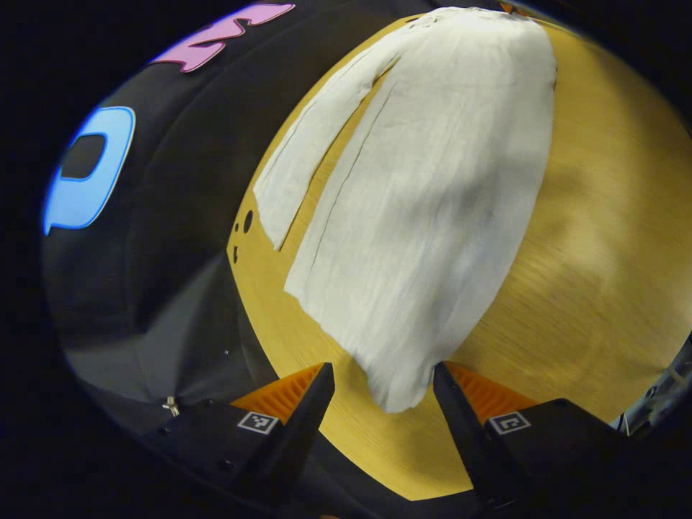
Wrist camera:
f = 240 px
Query: Does the trousers @ (422,215) appear closer to the camera than the point at (281,213) in this picture? If something is missing from the image, reply n/a.
Result: Yes
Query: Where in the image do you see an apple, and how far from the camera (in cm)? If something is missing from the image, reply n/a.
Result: n/a
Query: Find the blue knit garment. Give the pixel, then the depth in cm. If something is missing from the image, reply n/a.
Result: n/a
